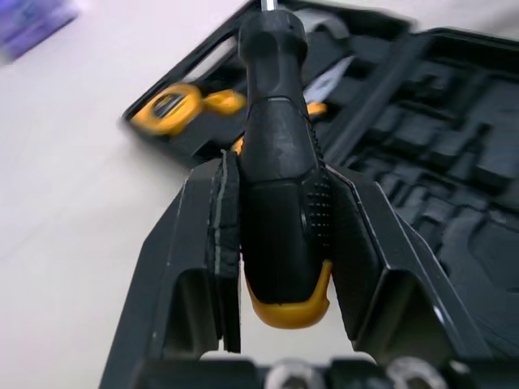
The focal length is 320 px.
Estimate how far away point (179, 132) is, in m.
0.281
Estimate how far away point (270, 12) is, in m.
0.099
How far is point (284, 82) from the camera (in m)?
0.093
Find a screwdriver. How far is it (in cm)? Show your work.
Location: (285, 192)
Endpoints: (239, 165), (322, 162)
Size in the image = sqrt((322 - 239)^2 + (165 - 162)^2) = 83 px
Actual size: about 2.2 cm
Distance = focal length * actual size / size in the image = 320 * 2.2 / 83 = 8.5 cm
